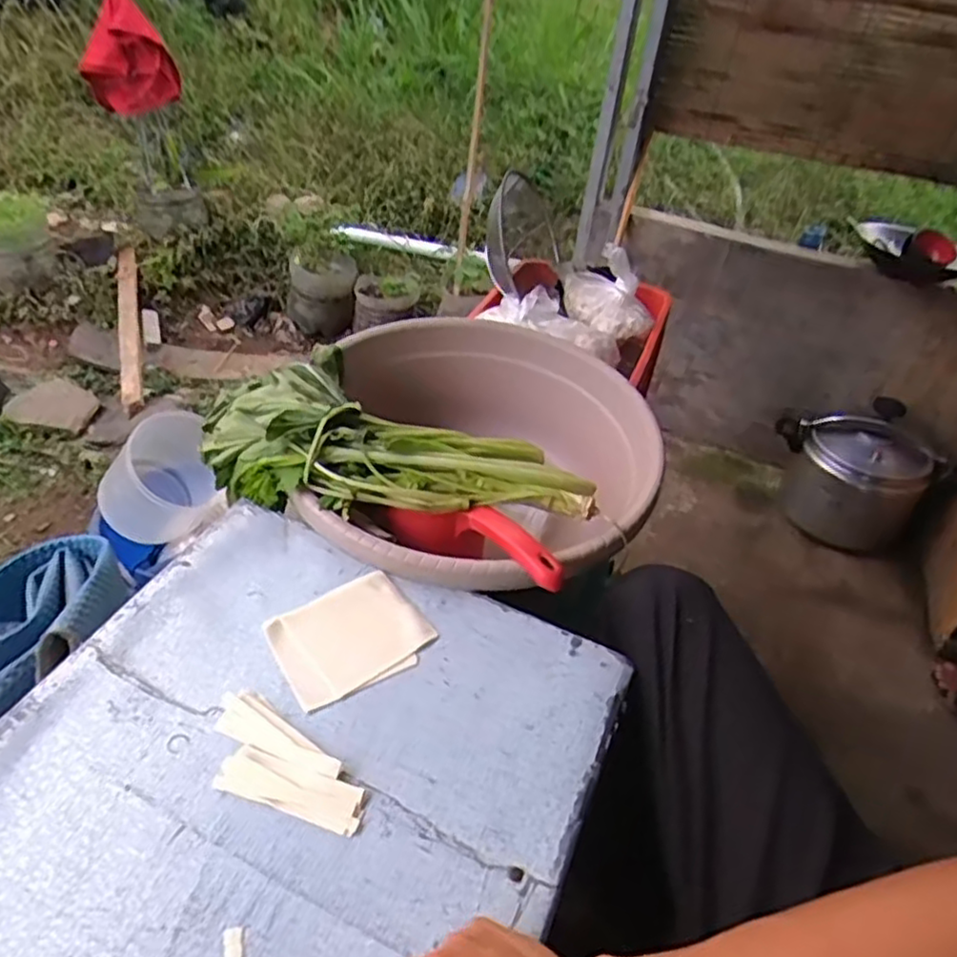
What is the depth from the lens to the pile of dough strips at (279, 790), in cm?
49.4
